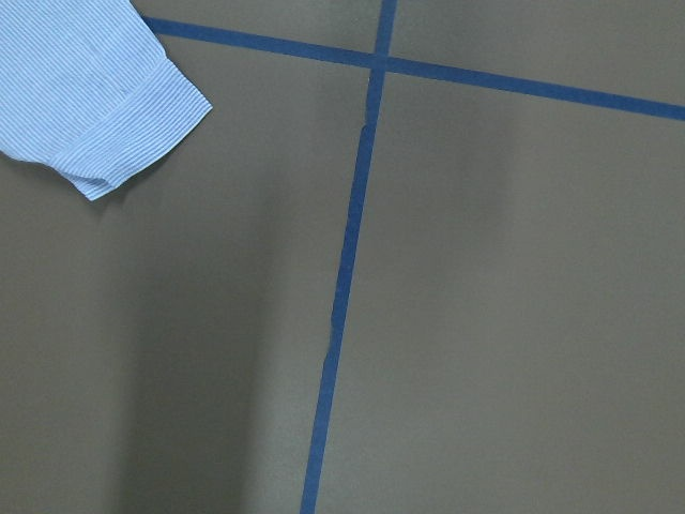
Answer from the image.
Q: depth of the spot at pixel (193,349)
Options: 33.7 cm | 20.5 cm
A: 33.7 cm
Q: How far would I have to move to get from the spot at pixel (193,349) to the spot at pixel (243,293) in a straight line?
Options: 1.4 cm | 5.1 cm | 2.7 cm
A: 5.1 cm
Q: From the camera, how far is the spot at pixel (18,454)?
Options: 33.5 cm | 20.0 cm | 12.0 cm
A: 33.5 cm
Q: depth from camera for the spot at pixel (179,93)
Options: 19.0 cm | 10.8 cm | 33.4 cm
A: 33.4 cm
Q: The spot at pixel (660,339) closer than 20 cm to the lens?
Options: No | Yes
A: No
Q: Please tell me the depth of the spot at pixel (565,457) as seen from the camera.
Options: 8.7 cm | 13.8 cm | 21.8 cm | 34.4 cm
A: 34.4 cm
